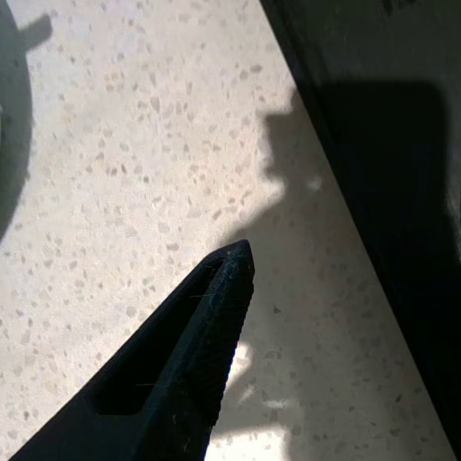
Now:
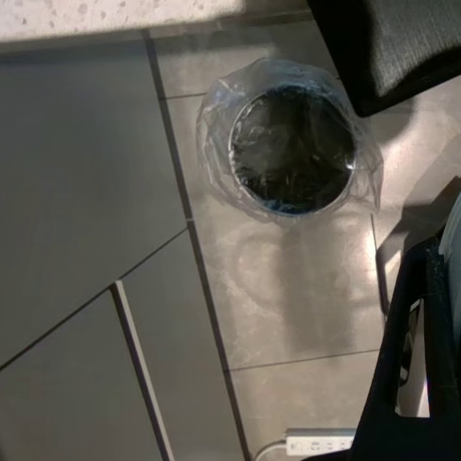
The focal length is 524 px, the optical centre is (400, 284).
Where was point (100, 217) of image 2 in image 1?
out of view
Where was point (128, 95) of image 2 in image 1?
hidden
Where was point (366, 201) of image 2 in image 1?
hidden
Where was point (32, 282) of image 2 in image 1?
out of view
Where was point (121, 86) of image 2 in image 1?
hidden
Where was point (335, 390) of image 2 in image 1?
out of view
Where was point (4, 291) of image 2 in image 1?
out of view
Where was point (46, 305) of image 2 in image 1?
out of view
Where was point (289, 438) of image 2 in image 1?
out of view
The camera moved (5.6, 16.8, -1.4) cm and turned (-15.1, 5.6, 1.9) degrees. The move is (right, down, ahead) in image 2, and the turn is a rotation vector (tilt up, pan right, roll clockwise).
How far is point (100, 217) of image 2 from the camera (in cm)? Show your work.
Same point in image 1: out of view, so can't triangulate
Depth by eye ~ 65.8 cm
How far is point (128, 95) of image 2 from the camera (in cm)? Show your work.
Same point in image 1: hidden, so can't triangulate
Depth by eye ~ 77.7 cm
